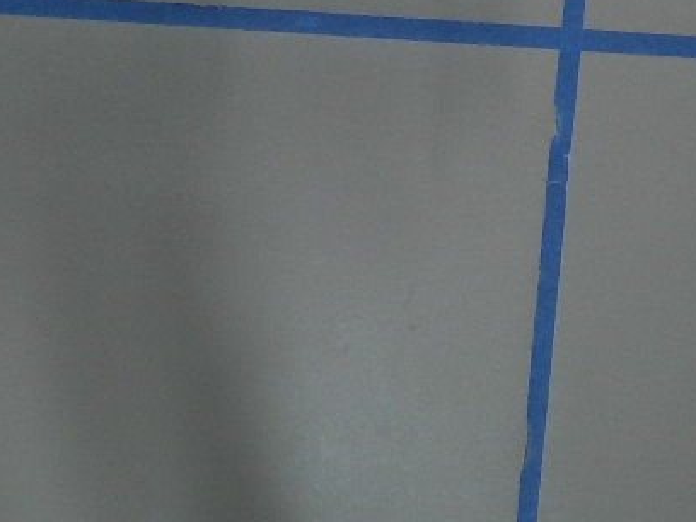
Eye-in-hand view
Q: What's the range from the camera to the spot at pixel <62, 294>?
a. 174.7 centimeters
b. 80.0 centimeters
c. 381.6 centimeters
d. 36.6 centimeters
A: d
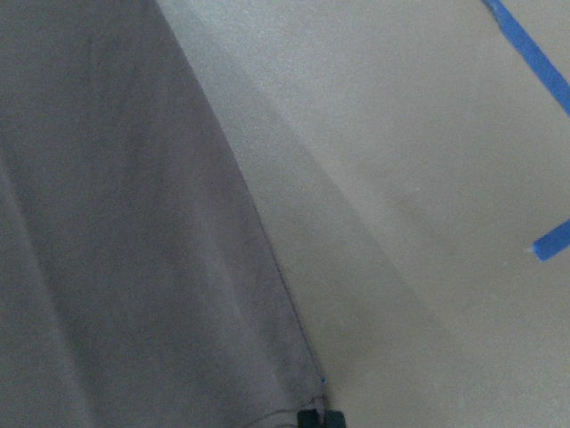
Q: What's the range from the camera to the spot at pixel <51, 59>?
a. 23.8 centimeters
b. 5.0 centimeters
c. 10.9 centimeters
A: a
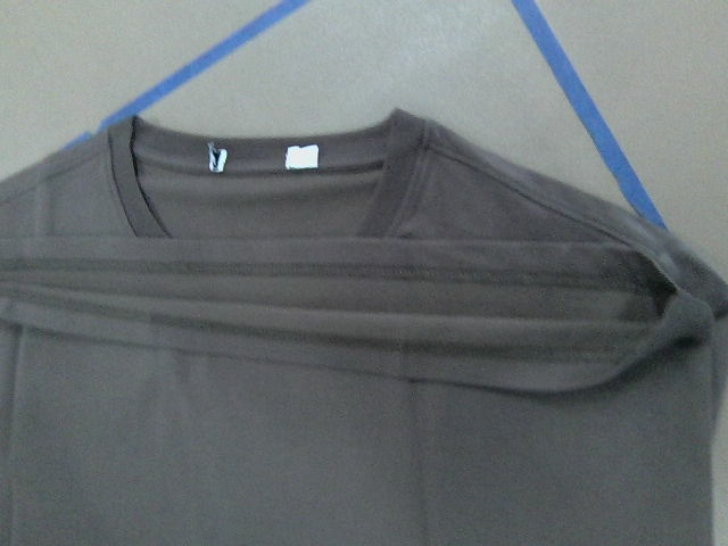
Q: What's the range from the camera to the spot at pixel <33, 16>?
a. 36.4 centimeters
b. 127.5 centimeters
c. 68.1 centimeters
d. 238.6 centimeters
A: a
